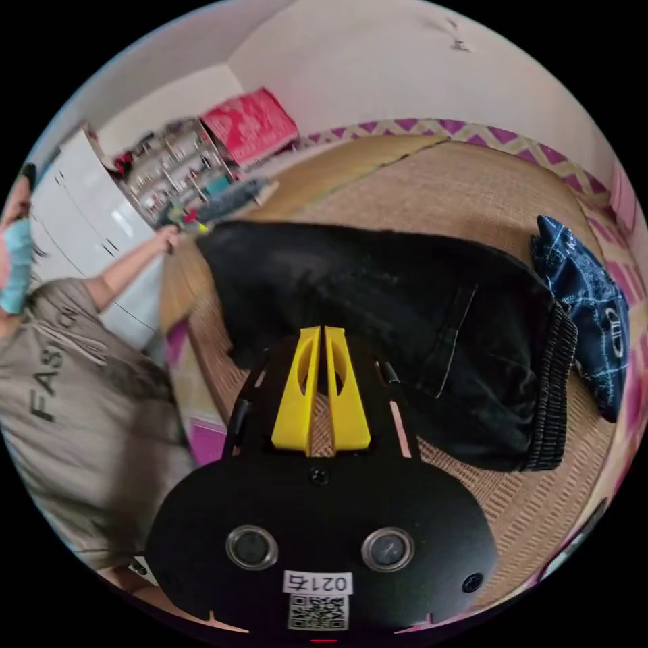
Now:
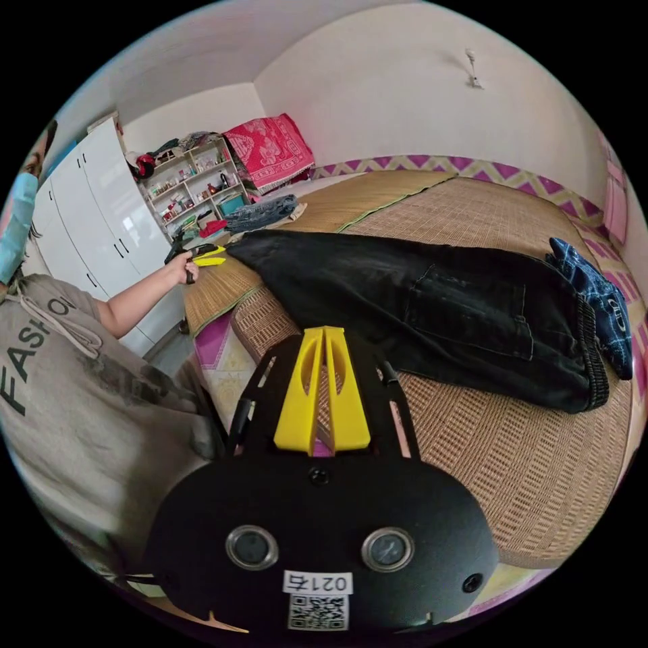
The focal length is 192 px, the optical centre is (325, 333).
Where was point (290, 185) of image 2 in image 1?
[274, 158]
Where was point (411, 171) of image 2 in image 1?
[398, 136]
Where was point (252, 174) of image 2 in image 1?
[233, 153]
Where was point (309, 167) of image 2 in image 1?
[293, 138]
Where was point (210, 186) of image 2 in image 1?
[192, 171]
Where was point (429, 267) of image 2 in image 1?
[361, 261]
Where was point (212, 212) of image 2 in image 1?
[197, 196]
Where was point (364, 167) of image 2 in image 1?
[350, 134]
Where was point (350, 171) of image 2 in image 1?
[335, 138]
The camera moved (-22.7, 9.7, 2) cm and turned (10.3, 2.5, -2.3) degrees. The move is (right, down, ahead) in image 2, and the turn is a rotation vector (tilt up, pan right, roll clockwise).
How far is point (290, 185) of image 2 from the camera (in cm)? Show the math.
In image 1: (274, 158)
Lens distortion: too large to triangulate
Estimated depth ≈ 260.8 cm
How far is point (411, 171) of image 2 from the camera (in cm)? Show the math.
In image 1: (398, 136)
Lens distortion: too large to triangulate
Estimated depth ≈ 165.2 cm
